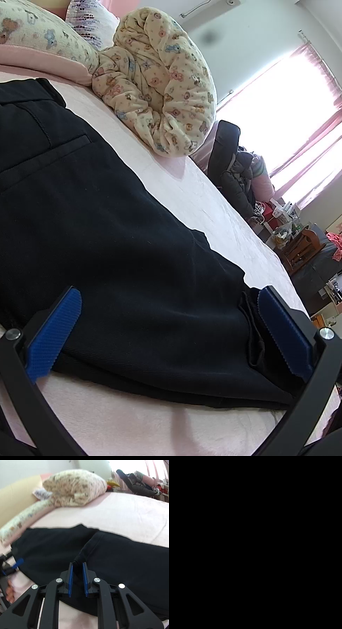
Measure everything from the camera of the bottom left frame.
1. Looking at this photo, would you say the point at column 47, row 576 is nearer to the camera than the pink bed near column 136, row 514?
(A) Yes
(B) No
(A) Yes
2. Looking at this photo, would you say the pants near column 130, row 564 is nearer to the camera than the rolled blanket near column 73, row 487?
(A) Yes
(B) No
(A) Yes
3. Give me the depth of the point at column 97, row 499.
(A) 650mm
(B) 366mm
(A) 650mm
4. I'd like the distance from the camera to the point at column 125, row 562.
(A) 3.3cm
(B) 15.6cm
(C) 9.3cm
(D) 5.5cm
(B) 15.6cm
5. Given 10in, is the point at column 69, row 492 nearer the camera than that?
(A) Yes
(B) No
(B) No
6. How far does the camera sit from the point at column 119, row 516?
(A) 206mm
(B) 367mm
(B) 367mm
